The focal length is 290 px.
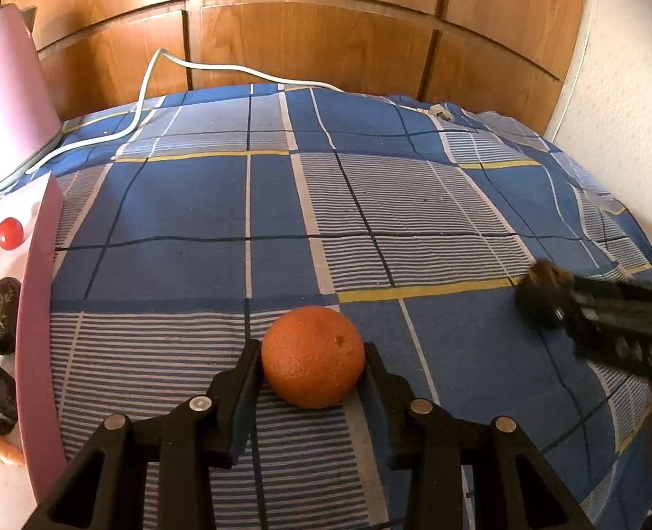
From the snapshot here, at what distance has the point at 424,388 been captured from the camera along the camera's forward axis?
0.12 metres

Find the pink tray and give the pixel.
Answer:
(34, 322)

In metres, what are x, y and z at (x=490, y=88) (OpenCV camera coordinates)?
(0.331, -0.350, 0.431)

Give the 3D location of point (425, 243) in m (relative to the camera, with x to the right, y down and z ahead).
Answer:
(0.066, -0.015, 0.187)

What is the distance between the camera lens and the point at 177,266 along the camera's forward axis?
0.14 meters

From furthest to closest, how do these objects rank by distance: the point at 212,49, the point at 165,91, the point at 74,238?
the point at 165,91 > the point at 212,49 > the point at 74,238

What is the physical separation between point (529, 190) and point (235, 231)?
31.5 cm

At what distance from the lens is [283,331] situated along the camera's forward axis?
0.10 meters

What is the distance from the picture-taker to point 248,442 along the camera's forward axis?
0.09 m

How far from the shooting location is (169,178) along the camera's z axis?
0.648 feet

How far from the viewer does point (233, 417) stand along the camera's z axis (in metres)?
0.07

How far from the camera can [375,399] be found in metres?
0.08

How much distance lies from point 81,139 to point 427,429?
0.43 metres

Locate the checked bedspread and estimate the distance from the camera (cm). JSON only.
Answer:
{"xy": [216, 199], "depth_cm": 18.7}

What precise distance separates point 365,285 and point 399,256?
3.4cm

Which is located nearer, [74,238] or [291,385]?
[291,385]

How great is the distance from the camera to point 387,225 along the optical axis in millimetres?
194

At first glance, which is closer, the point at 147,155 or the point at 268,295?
the point at 268,295

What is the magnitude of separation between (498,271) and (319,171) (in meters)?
0.16
